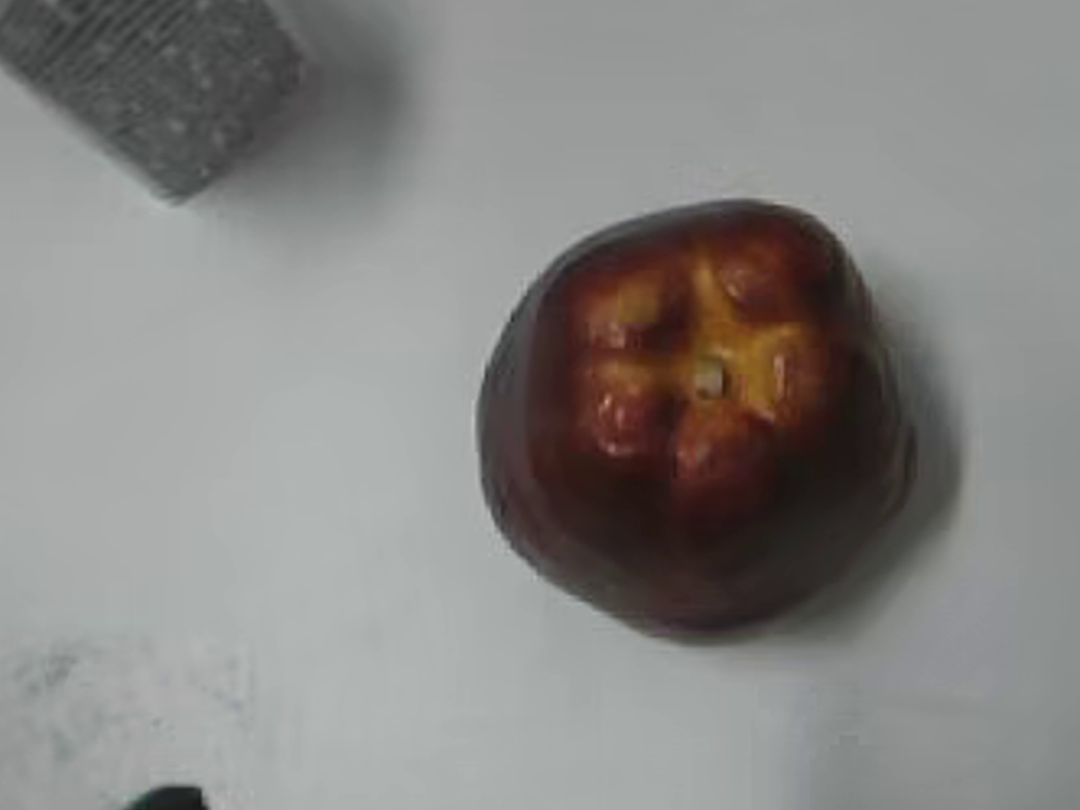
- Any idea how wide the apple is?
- 6.0 centimetres
